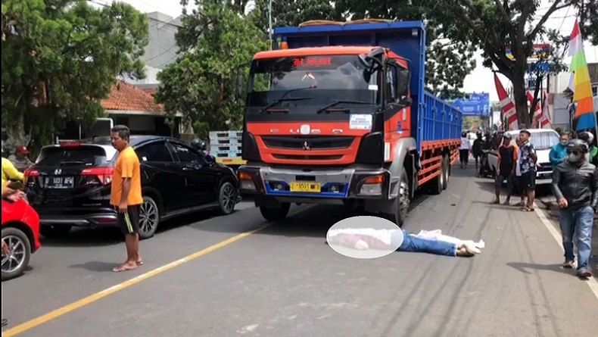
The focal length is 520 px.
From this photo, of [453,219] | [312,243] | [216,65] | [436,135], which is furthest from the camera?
[216,65]

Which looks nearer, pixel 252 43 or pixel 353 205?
pixel 353 205

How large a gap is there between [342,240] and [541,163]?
791 cm

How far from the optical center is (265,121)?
309 inches

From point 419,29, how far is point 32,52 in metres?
7.43

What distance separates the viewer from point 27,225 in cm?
604

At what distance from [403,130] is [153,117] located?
1641 cm

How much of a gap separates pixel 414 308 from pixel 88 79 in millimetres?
9328

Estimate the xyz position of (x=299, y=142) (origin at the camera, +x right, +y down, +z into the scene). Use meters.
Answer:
(0.01, -0.37, 7.64)

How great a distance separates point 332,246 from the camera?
7246mm

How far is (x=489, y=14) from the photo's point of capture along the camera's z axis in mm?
19516

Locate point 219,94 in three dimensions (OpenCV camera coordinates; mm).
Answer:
(-2713, -2544, 17984)

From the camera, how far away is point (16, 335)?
4238 millimetres

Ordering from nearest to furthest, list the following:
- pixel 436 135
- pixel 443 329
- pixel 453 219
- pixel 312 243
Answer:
pixel 443 329 → pixel 312 243 → pixel 453 219 → pixel 436 135

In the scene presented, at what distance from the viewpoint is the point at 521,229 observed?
353 inches

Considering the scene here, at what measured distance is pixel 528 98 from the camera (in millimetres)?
27141

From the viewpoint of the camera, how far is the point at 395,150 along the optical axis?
8.14 meters

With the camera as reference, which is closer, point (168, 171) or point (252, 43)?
point (168, 171)

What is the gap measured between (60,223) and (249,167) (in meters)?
2.76

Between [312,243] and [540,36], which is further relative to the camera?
[540,36]

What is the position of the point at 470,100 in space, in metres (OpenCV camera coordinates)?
(17.89, -7.11, 54.72)

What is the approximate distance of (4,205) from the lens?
571cm

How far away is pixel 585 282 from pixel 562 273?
1.19 ft
